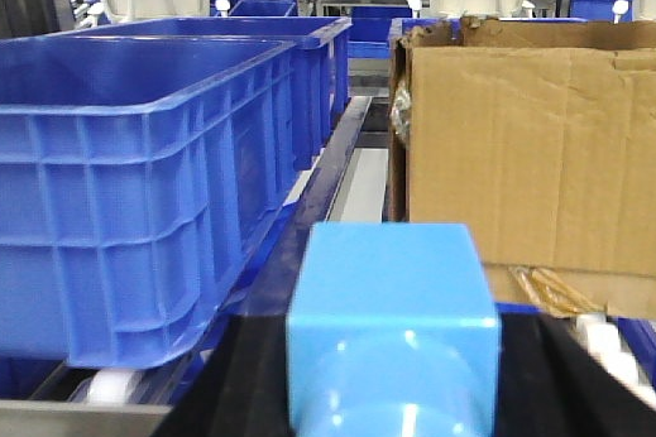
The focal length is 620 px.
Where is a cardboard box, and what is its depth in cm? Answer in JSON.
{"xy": [608, 154], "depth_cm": 43.1}
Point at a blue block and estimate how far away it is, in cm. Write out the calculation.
Position in the image: (394, 323)
Edge pixels: (288, 367), (497, 369)
Apparent size = √((497 − 288)² + (369 − 367)²) = 209 px
Actual size ≈ 3.1 cm
Distance = focal length × actual size ÷ apparent size = 620 × 3.1 ÷ 209 = 9.2 cm
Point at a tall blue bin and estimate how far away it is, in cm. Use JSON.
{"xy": [128, 159], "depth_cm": 34.6}
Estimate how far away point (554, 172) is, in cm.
44.0
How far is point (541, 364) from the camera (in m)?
0.10
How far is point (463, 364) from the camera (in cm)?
9.1
